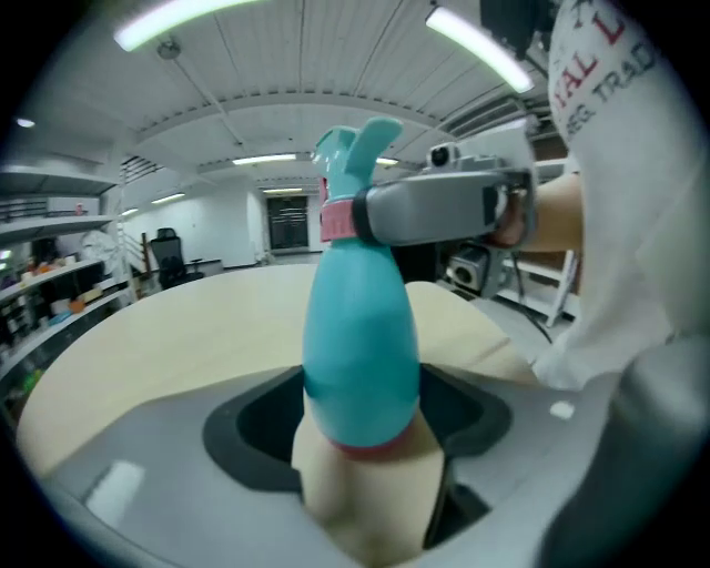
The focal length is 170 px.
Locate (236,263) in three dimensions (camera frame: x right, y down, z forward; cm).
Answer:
(-400.6, -67.9, 478.7)

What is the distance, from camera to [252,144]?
8.241 ft

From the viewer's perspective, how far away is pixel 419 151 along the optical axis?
3251 mm

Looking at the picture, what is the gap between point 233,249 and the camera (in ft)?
15.079

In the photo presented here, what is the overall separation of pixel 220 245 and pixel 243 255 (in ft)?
2.771

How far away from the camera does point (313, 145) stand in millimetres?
3017

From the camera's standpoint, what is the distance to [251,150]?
2.717m

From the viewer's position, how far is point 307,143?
9.488ft

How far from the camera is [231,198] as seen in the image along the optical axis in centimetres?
404.5

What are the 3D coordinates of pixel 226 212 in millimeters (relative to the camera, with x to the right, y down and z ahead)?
(-4061, -2217, 4148)

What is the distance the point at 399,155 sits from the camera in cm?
360.1

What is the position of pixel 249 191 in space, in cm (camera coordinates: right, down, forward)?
(-340.6, -289.6, 427.4)

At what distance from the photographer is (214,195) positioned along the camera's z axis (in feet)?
12.543
